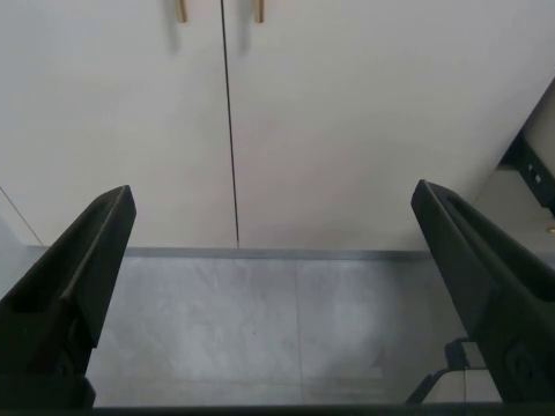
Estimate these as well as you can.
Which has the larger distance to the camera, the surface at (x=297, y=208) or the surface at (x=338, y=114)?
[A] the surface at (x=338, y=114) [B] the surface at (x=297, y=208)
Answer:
[B] the surface at (x=297, y=208)
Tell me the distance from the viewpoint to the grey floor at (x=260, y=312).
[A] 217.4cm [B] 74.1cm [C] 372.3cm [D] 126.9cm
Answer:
[B] 74.1cm
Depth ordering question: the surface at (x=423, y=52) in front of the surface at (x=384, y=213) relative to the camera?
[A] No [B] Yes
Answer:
[B] Yes
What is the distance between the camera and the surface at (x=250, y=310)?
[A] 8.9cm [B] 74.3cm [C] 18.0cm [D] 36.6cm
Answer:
[B] 74.3cm
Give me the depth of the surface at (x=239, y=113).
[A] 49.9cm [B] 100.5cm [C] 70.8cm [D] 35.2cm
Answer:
[A] 49.9cm
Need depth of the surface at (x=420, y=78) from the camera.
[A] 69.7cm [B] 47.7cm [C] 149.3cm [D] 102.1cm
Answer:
[B] 47.7cm
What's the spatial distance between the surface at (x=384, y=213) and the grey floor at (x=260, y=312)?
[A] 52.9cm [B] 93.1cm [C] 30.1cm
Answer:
[C] 30.1cm
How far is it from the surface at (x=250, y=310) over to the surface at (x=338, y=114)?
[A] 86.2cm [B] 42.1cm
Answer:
[B] 42.1cm
